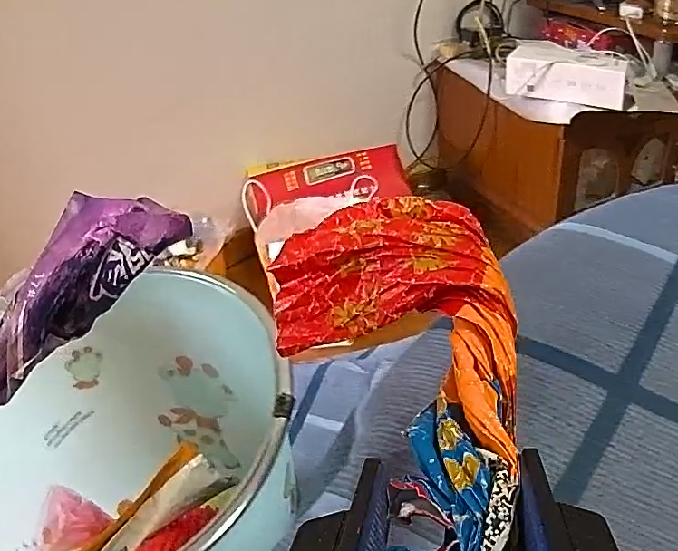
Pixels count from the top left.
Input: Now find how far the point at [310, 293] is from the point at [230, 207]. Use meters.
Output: Straight line: 1.256 m.
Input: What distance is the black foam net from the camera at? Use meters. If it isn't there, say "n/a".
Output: n/a
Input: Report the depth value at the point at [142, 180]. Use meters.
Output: About 1.261 m from the camera.
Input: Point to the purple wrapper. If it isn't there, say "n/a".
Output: [91, 271]
